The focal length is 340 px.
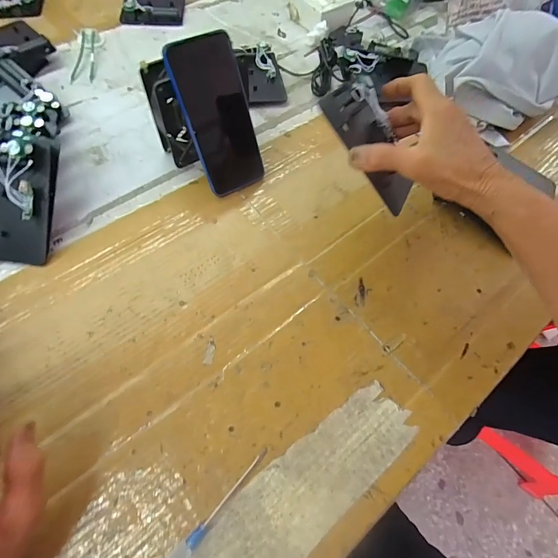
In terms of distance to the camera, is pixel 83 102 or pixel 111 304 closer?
pixel 111 304

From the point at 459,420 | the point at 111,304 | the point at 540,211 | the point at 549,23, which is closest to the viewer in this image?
the point at 540,211

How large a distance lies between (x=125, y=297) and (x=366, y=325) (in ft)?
0.867

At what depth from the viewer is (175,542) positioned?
272 millimetres

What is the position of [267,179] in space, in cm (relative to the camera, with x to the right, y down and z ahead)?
(-1.6, -13.6, 45.9)

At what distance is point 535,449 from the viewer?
3.476 feet

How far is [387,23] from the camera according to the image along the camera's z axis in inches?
26.42

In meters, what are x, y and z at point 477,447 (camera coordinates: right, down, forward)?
(0.614, 0.522, 1.040)

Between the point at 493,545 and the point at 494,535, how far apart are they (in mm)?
26

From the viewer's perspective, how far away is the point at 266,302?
0.374 meters

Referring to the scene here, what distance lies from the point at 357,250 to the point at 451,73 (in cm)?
34.0

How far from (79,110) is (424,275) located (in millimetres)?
548

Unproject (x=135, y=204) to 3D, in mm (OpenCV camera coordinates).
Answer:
(-186, -96, 434)

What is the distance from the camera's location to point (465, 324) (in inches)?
14.86

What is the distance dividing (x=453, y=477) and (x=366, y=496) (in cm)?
91.2

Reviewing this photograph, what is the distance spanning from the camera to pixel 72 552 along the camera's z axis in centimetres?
26.5

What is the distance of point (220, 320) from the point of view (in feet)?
1.188

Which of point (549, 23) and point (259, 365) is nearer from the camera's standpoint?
point (259, 365)

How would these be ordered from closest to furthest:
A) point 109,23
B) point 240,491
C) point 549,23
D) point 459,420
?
1. point 240,491
2. point 459,420
3. point 549,23
4. point 109,23

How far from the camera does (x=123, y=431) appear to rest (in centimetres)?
30.9

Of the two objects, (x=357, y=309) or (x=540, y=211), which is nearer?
(x=540, y=211)

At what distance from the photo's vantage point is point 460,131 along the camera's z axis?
0.289 m

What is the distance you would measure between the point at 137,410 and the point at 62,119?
43.6 cm
